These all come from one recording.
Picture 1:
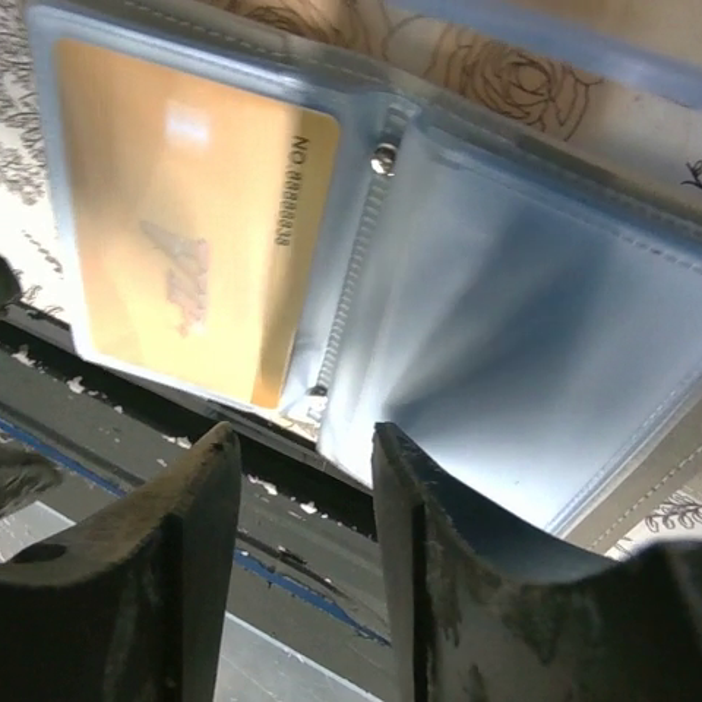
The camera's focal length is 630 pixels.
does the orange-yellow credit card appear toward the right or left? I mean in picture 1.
Left.
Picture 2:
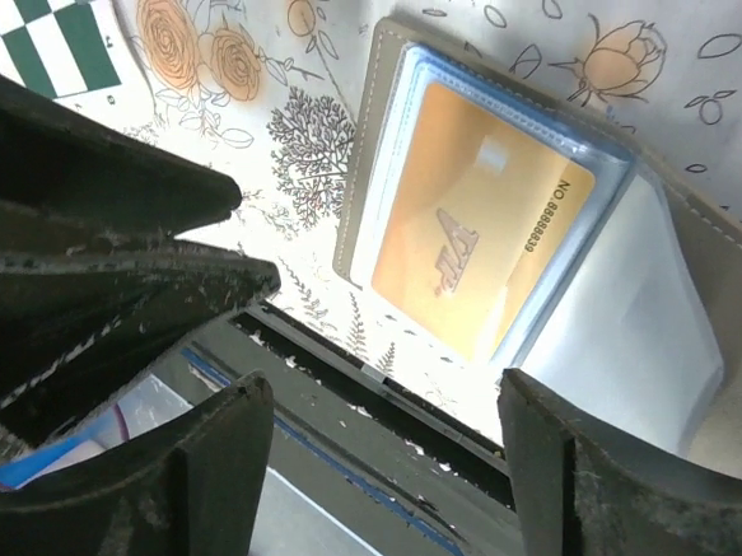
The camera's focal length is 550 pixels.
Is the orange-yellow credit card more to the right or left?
Right.
